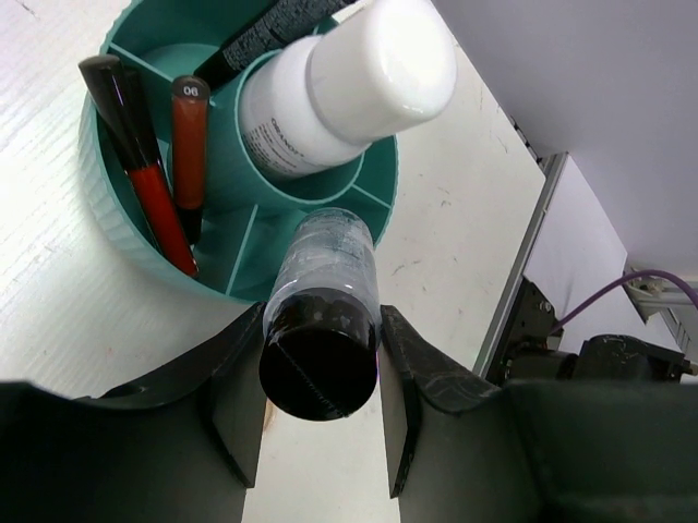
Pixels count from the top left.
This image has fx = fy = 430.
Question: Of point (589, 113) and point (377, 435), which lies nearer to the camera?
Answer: point (377, 435)

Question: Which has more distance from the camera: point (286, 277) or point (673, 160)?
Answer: point (673, 160)

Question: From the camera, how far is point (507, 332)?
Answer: 44.5 centimeters

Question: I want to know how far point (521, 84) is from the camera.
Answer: 47.6 centimeters

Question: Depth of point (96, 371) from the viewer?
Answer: 23.2 centimeters

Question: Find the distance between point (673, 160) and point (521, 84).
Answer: 19.5 centimeters

